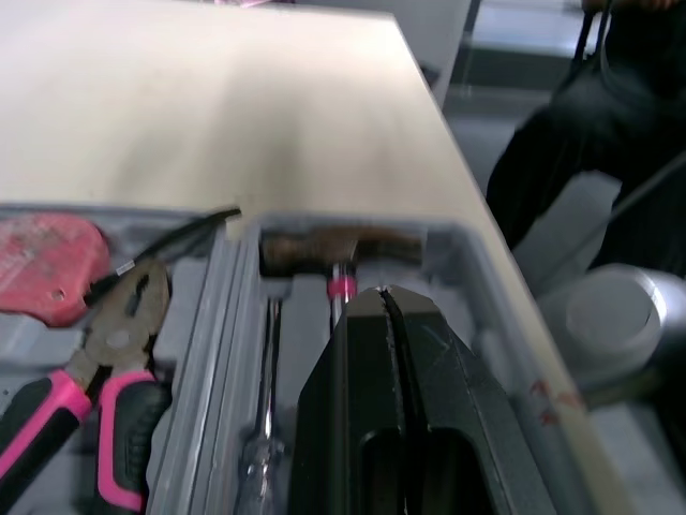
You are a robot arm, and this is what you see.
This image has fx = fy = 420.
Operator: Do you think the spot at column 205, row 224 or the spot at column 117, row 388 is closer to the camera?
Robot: spot at column 117, row 388
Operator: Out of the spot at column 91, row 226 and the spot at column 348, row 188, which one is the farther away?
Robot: spot at column 348, row 188
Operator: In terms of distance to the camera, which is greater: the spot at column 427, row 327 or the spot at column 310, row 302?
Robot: spot at column 310, row 302
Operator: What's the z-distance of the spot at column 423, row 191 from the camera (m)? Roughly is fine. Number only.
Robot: 0.26
